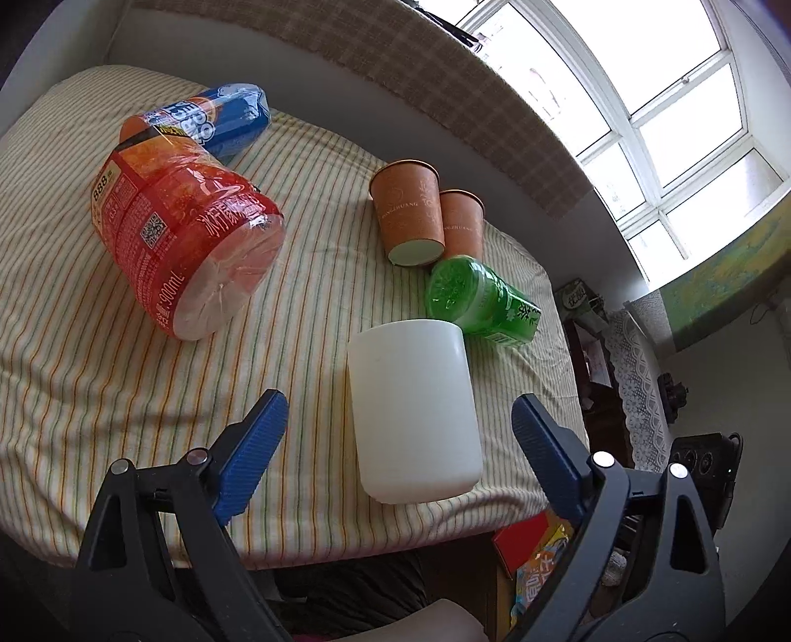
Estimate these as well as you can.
Prompt: How much is the width of the white plastic cup? I need it in millimeters. Answer in JSON.
Response: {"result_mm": 66}

Prompt: Tell me which of the white plastic cup and the green tea bottle at pixel [482, 299] is more distant from the lens. Answer in JSON.
Response: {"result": "green tea bottle"}

Prompt: Find the depth of the blue-labelled bottle at pixel [218, 121]. I need it in millimeters. Answer in JSON.
Response: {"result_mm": 156}

